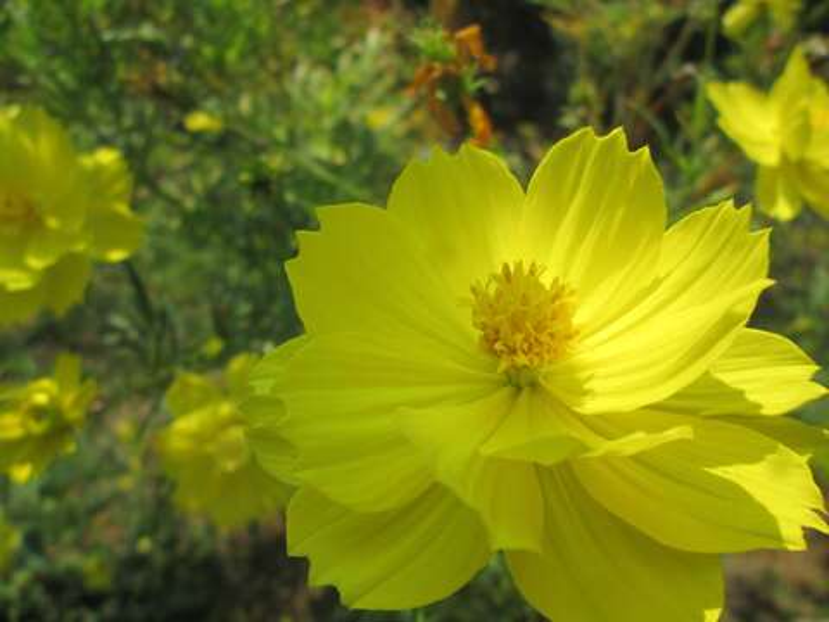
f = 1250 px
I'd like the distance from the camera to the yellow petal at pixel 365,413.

12.5 centimetres

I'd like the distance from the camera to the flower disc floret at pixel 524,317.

13.1 centimetres

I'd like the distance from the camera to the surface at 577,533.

12.2 centimetres

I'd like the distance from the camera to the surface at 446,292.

13.8 centimetres

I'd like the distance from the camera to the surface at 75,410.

19.1 centimetres

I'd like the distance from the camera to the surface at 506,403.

13.1 centimetres

